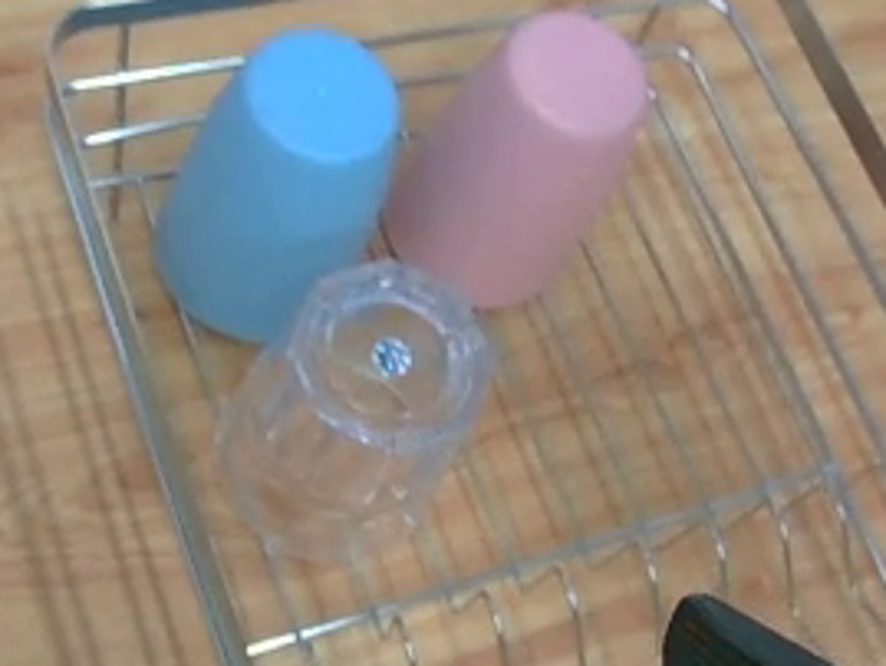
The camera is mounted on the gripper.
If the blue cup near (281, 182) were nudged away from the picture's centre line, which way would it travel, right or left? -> left
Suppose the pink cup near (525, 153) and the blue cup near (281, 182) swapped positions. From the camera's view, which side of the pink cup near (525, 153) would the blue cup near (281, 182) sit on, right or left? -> right
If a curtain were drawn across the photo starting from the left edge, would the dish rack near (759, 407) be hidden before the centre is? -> no
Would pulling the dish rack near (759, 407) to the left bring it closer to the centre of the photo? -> yes
